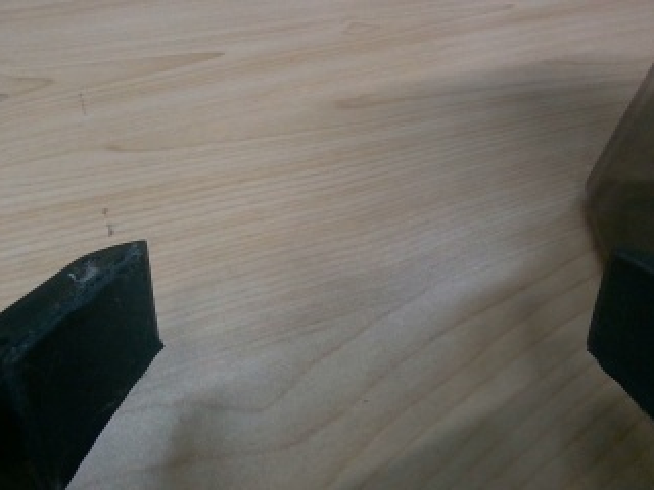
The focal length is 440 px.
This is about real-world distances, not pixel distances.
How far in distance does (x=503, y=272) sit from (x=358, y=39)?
0.14 meters

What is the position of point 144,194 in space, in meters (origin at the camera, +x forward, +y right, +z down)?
(0.150, -0.062, -0.017)

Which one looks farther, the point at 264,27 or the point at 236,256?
the point at 264,27

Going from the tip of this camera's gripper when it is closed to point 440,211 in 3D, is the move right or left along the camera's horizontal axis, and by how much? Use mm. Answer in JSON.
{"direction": "right", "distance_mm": 29}

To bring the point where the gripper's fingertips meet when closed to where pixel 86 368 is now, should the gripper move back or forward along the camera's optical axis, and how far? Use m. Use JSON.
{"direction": "back", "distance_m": 0.045}

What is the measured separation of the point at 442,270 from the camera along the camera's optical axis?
0.461ft

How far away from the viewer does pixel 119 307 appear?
0.247 ft

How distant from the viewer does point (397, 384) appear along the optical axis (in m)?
0.12

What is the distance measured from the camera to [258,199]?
152 millimetres

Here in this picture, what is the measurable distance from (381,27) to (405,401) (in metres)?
0.19

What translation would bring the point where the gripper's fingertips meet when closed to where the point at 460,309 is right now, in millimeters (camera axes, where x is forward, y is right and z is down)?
(20, 29, 13)

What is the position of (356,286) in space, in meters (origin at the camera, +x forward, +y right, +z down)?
(0.134, 0.009, 0.013)

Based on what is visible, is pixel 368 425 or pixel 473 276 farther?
pixel 473 276

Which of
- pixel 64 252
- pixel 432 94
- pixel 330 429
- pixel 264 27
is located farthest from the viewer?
pixel 264 27

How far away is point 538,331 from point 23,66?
226mm

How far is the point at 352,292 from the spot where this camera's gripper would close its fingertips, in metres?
0.02

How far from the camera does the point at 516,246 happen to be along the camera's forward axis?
5.86 inches

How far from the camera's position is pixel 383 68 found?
0.683 ft

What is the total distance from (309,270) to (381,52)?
0.13 m

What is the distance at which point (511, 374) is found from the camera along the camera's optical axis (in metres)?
0.12

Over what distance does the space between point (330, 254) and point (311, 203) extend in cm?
2.2

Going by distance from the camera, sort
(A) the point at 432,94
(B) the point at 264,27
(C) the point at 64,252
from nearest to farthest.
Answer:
(C) the point at 64,252, (A) the point at 432,94, (B) the point at 264,27

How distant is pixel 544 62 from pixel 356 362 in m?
0.19

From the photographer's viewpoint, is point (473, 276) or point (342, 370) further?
point (473, 276)

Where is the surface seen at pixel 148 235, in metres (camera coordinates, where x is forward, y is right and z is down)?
(0.140, -0.057, -0.003)

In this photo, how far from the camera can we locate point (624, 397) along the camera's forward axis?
0.12 m

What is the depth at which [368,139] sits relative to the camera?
17.6 cm
